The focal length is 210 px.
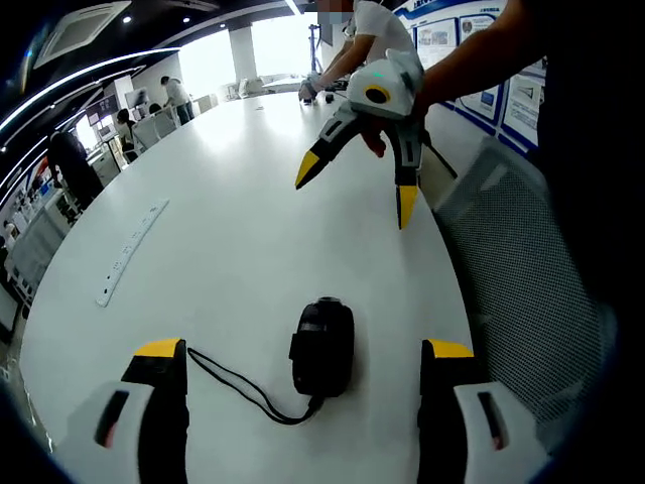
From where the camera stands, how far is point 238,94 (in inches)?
160.53

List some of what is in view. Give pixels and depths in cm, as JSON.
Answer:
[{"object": "tape measure", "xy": [323, 348], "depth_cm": 13.5}]

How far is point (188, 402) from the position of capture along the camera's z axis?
0.158m

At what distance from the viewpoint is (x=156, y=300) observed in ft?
0.805

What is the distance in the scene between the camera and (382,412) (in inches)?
6.11

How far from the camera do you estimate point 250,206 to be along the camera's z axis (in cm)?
37.5

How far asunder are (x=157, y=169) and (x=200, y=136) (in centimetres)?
29.3

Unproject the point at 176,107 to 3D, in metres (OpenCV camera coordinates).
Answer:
(-2.508, -2.553, 2.697)

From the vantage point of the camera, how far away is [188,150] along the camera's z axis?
652mm

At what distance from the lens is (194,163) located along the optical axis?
1.805ft

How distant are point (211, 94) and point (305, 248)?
5876 mm

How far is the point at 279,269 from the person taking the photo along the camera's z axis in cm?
27.9

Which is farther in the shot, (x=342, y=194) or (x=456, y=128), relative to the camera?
(x=456, y=128)

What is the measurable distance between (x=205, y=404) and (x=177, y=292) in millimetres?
161

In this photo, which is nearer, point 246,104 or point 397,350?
point 397,350

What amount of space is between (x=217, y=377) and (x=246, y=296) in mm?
108

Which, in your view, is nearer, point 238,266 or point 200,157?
point 238,266

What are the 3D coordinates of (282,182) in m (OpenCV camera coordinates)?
(-0.062, -0.131, 0.423)
